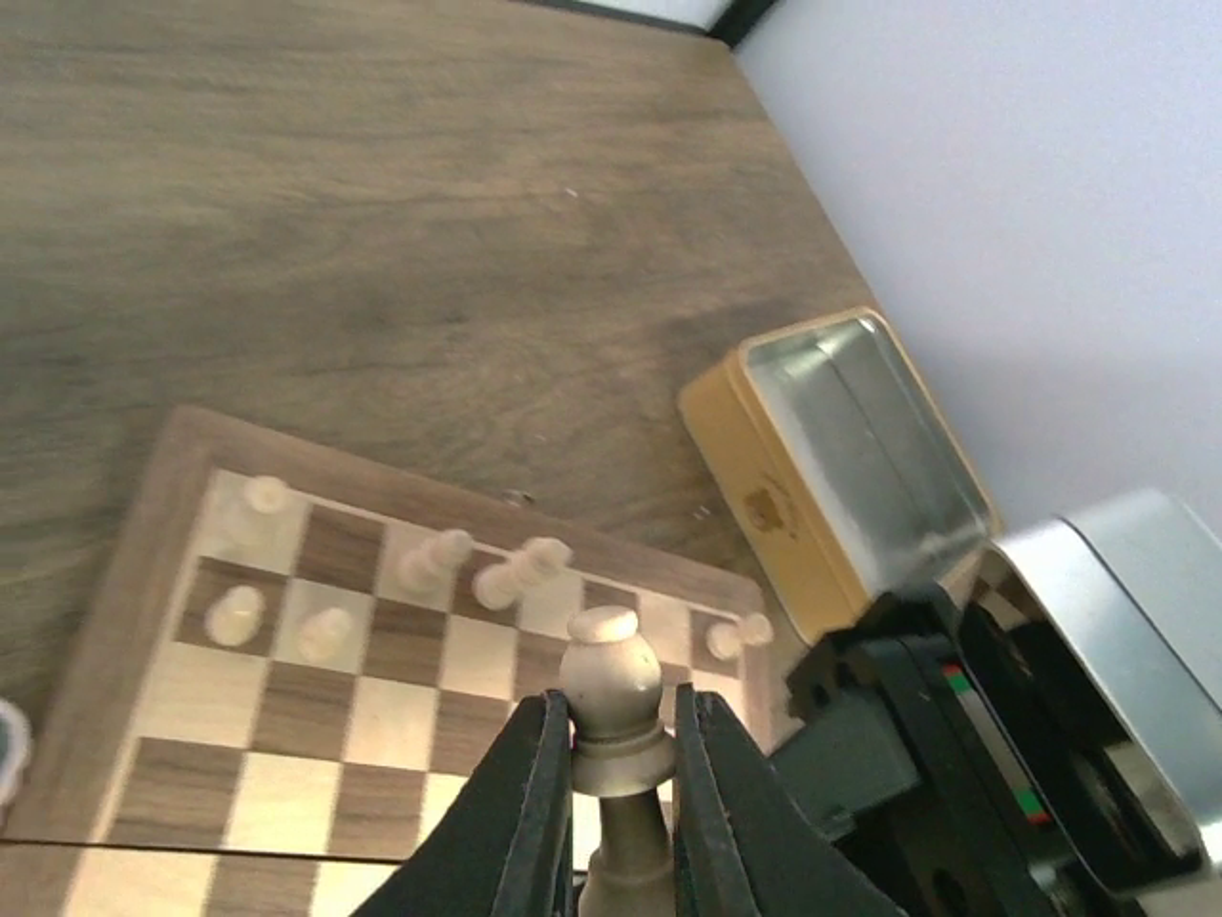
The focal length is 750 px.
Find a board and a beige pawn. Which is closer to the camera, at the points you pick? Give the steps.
Board: pixel (184, 744), depth ≈ 22.9 cm
Beige pawn: pixel (426, 568), depth ≈ 27.8 cm
Comparison: 22.9 < 27.8
Closer: board
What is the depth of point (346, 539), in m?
0.28
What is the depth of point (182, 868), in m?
0.22
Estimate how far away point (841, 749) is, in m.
0.14
